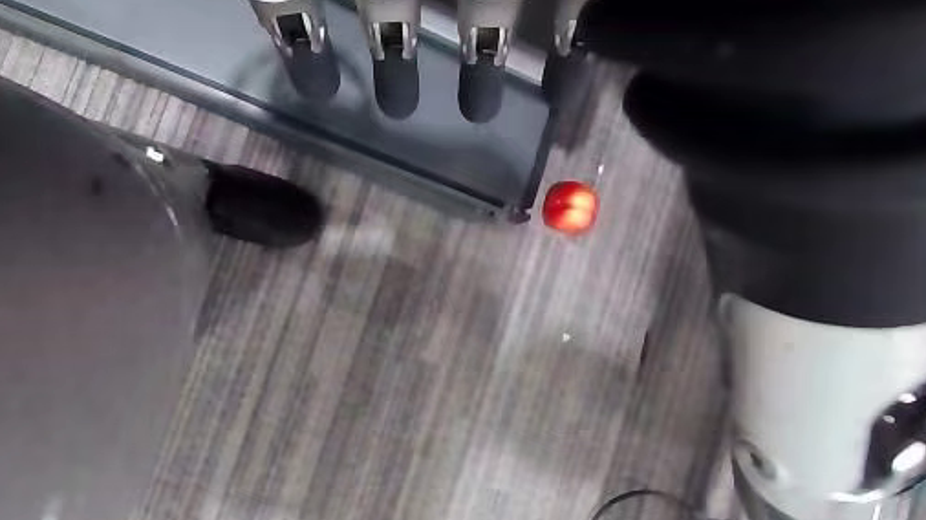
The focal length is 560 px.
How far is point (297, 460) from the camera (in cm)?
56.8
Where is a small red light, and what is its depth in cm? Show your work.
Position in the image: (570, 209)
Opposite edges: (570, 180), (570, 235)
Apparent span = 235 - 180 = 55 px
Actual span ≈ 6.1 cm
Distance = focal length · actual span / apparent span = 560 · 6.1 / 55 = 62.1 cm
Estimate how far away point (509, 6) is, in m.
0.13
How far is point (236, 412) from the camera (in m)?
0.55
